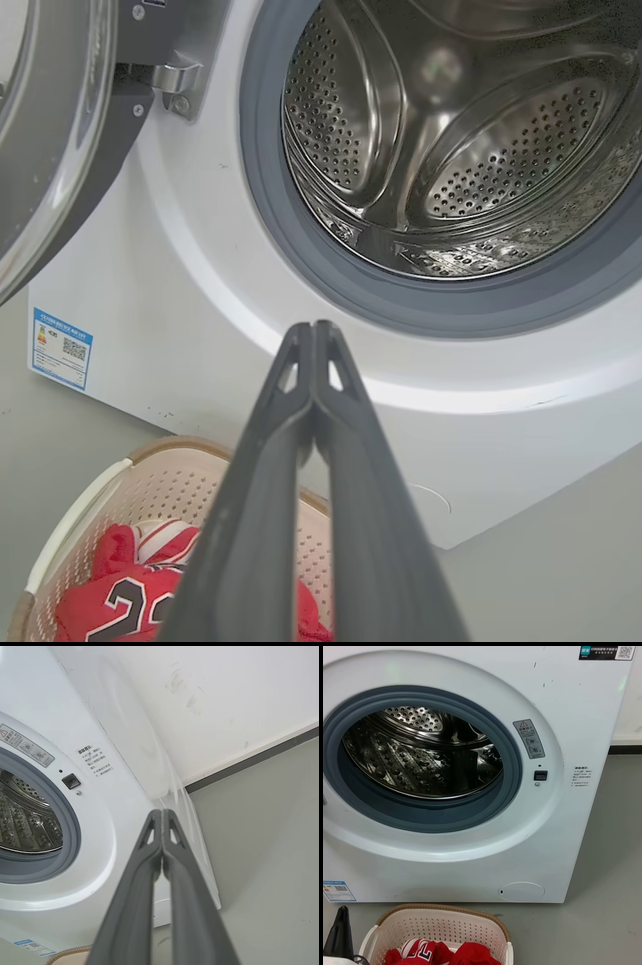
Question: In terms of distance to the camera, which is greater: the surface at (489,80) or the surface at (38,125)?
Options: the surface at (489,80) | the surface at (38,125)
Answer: the surface at (489,80)

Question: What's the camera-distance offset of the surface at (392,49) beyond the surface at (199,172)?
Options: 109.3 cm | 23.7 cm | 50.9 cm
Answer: 23.7 cm

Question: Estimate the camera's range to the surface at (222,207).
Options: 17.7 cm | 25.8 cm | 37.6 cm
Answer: 37.6 cm

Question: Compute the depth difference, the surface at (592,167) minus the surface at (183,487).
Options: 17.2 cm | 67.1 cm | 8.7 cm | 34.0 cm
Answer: 17.2 cm

